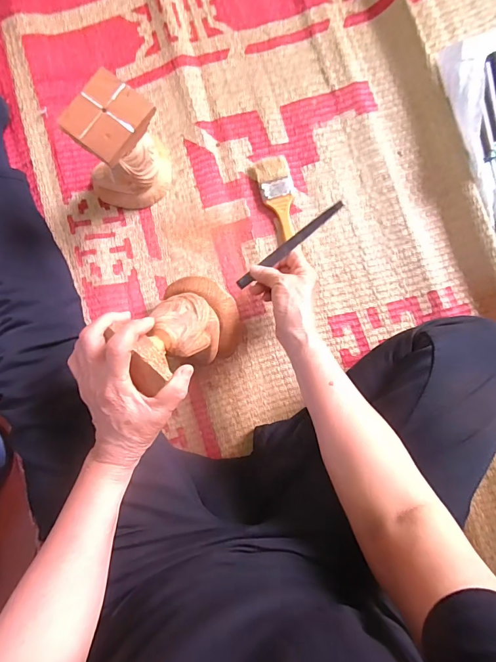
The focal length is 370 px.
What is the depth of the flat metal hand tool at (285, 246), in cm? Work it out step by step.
Opposite edges: (239, 287), (342, 202)
Real size parallel to the image plane ≈ 16.5 cm
Size in the image = sqrt((342 - 239)^2 + (287 - 202)^2) = 134 px
Distance from the camera = focal length * real size / size in the image = 370 * 16.5 / 134 = 45.6 cm
